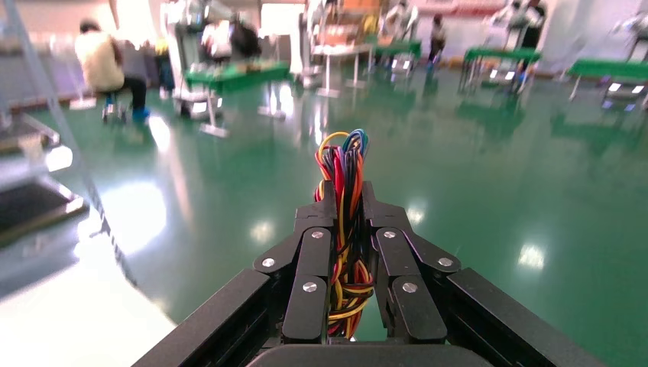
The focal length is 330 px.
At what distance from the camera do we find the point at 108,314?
0.785 metres

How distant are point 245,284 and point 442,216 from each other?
2.180 meters

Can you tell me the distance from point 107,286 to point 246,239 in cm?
110.2

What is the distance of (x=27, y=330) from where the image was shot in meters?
0.752

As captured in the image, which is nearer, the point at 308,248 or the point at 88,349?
the point at 308,248

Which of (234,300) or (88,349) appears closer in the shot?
(234,300)

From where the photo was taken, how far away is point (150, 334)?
0.734 m

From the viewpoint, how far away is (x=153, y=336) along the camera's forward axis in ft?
2.398

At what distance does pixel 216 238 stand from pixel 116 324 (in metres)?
1.225

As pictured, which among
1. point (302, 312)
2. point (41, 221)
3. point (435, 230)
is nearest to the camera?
point (302, 312)

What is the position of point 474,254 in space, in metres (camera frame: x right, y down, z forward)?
(0.817, 0.368, 1.825)

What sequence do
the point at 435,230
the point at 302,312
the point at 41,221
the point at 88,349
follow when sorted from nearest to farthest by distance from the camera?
the point at 302,312
the point at 88,349
the point at 41,221
the point at 435,230

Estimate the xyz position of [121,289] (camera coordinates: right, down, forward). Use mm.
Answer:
(-529, 264, 853)

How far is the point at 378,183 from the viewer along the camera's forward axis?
2.514 m

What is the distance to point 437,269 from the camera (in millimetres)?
96

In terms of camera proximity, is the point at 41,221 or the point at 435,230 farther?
the point at 435,230

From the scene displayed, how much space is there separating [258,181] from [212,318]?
250.3 cm

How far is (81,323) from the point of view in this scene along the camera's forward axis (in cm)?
76.4

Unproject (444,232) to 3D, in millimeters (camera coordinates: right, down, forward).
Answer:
(708, 268, 1995)

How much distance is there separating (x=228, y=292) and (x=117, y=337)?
2.740ft

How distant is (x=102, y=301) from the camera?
0.819 metres

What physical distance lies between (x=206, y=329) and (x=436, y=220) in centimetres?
215.3

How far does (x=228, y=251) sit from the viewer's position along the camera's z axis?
6.109 ft
